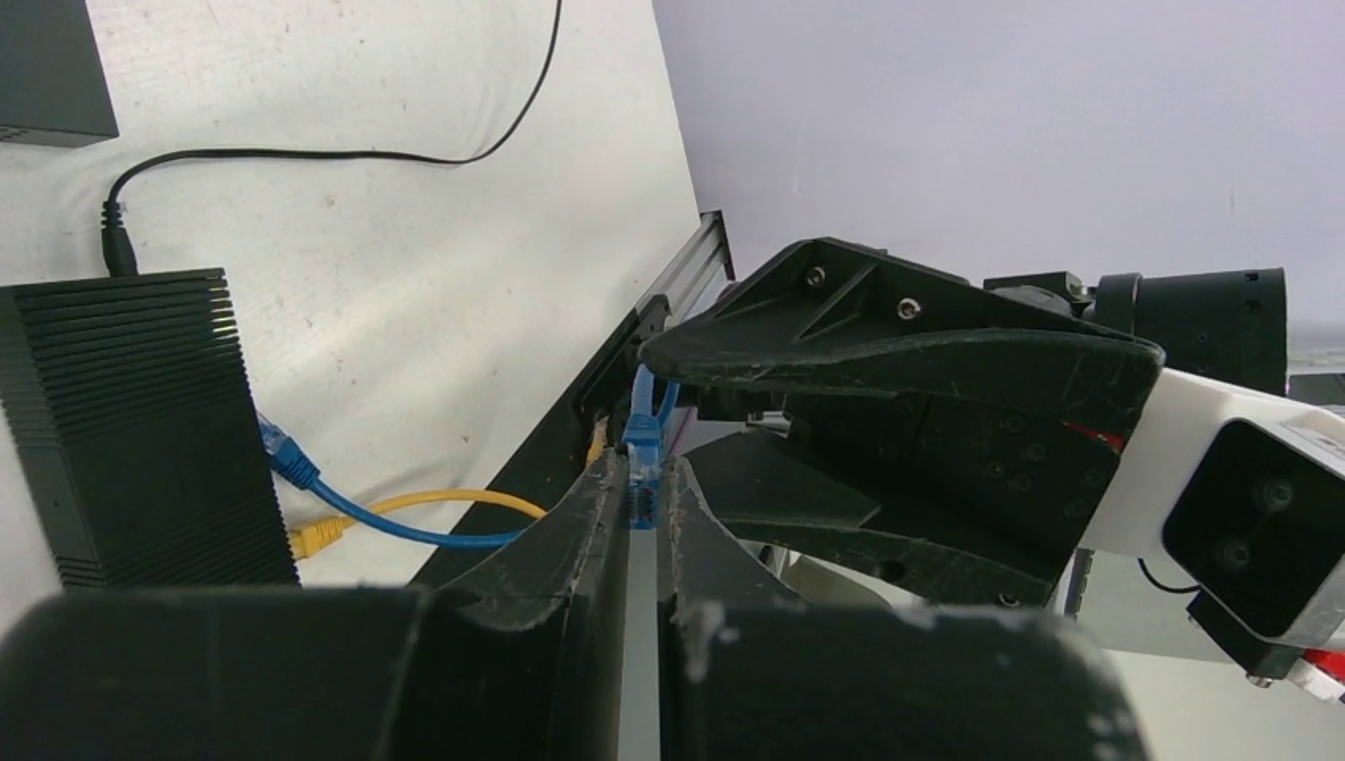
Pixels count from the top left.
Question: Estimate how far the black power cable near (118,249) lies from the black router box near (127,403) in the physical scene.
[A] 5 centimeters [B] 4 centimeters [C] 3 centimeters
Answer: [A]

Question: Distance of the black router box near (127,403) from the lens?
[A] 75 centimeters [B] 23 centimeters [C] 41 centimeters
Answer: [B]

